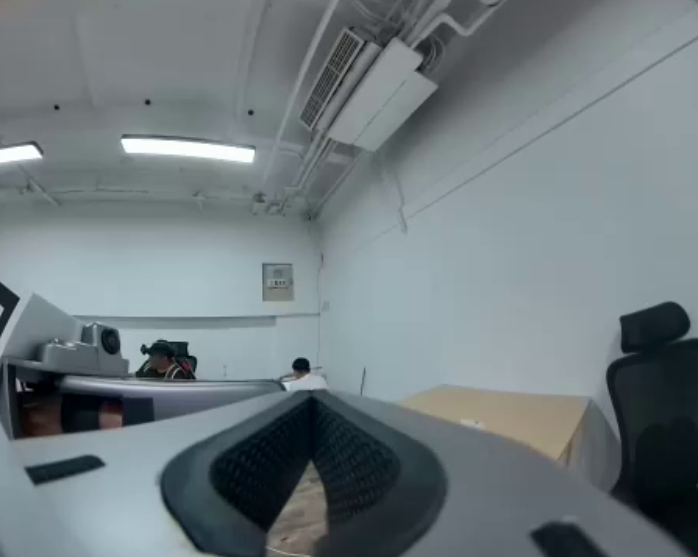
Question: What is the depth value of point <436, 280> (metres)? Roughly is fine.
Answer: 1.8 metres

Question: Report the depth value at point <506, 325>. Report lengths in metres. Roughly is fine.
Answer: 1.3 metres

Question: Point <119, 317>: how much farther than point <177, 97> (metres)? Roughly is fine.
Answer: 0.6 metres

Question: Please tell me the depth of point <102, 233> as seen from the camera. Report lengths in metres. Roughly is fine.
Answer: 2.1 metres

